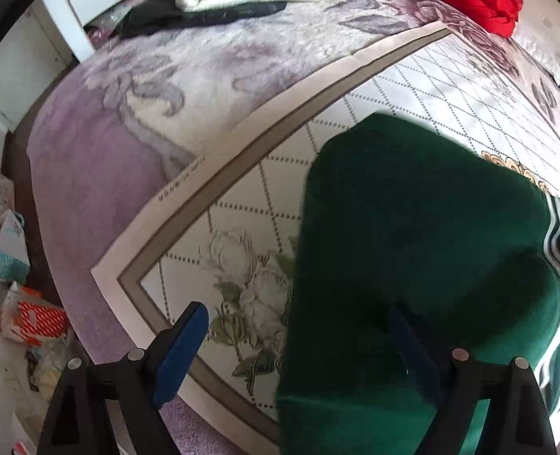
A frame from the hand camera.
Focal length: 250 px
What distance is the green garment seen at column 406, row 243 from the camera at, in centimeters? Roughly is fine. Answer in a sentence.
The green garment seen at column 406, row 243 sits 12 centimeters from the camera.
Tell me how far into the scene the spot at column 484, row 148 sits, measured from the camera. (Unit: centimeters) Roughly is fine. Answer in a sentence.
Measured from the camera, the spot at column 484, row 148 is 23 centimeters away.
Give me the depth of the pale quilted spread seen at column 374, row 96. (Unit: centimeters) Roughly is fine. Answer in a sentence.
The z-distance from the camera to the pale quilted spread seen at column 374, row 96 is 25 centimeters.
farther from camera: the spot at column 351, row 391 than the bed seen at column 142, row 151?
no
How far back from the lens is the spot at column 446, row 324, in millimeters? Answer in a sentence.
The depth of the spot at column 446, row 324 is 103 millimeters.
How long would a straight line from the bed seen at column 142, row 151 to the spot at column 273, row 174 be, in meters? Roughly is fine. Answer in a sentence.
The estimated distance from the spot at column 273, row 174 to the bed seen at column 142, row 151 is 0.15 meters.
